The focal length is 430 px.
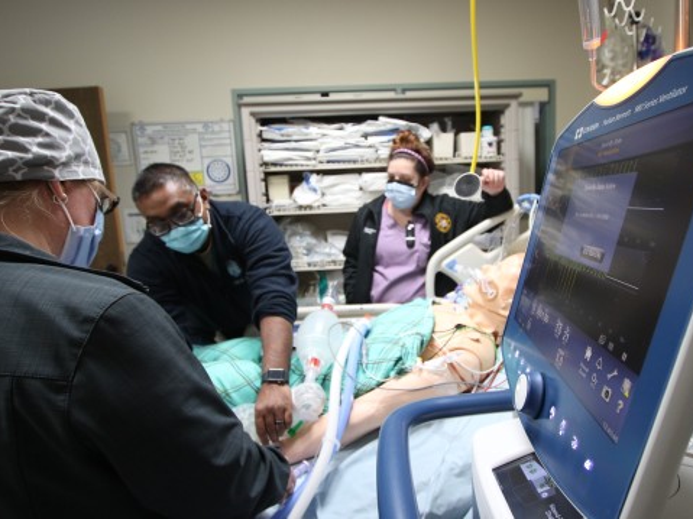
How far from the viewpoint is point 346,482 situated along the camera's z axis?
912 millimetres

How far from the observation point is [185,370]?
64 cm

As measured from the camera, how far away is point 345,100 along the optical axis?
2.21 metres

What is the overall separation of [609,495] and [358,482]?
2.26 feet

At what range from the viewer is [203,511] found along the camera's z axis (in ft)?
2.19

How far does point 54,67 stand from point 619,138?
3182 millimetres

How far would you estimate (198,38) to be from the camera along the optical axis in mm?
2608

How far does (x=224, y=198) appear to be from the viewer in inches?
110

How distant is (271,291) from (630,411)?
122 cm

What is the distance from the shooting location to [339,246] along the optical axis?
101 inches

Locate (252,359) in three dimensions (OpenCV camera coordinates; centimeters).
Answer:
(-28, 31, 135)

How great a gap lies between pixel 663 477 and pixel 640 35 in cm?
91

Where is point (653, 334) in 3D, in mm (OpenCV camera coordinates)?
(224, 55, 291)

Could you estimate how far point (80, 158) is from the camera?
30.7 inches

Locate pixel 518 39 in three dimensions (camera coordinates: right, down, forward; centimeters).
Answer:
(104, -133, 249)

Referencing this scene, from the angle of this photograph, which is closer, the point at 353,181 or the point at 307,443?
the point at 307,443

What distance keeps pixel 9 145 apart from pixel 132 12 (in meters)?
2.41

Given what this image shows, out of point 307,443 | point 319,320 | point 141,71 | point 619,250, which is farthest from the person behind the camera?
point 141,71

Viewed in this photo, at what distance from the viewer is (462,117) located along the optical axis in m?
2.54

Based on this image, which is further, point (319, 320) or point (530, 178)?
point (530, 178)

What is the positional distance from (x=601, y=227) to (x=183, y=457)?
2.01 feet

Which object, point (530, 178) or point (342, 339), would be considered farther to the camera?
point (530, 178)

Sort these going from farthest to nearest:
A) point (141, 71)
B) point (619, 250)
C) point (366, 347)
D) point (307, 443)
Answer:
point (141, 71) → point (366, 347) → point (307, 443) → point (619, 250)
